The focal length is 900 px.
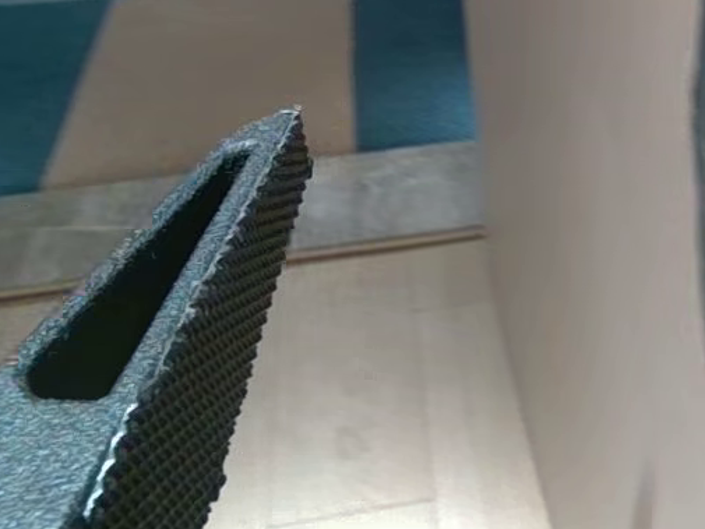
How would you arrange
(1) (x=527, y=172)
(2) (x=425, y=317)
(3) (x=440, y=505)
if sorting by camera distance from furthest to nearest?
(2) (x=425, y=317) → (3) (x=440, y=505) → (1) (x=527, y=172)

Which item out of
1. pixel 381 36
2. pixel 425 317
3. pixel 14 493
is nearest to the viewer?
pixel 14 493

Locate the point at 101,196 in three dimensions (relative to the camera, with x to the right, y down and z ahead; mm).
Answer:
(-417, -121, 1663)

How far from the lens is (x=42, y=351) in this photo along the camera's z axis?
0.289 feet

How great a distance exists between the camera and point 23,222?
164.9 centimetres

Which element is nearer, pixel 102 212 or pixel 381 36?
pixel 102 212

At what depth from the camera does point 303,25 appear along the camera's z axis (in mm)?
1961

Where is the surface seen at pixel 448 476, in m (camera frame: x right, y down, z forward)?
(0.121, 0.265, 1.154)

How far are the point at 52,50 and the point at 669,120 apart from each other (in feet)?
6.234

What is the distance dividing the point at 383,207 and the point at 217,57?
60.6cm

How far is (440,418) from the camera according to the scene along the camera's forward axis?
3.997 feet

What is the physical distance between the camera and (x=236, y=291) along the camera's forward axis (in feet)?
0.332

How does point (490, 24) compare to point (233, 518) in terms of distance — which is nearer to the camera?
point (490, 24)

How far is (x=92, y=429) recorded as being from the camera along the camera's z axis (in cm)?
7.9

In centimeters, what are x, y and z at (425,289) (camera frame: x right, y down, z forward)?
(10.9, 3.7, 138.2)

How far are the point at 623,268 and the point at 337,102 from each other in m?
1.335

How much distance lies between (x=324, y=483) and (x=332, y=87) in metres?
0.858

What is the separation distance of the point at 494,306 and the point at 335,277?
25.8 cm

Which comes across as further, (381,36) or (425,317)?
(381,36)

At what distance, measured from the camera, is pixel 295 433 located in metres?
1.254

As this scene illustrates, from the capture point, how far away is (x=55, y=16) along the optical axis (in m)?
2.143

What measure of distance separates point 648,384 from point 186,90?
1.539 metres

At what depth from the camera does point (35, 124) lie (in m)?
1.854
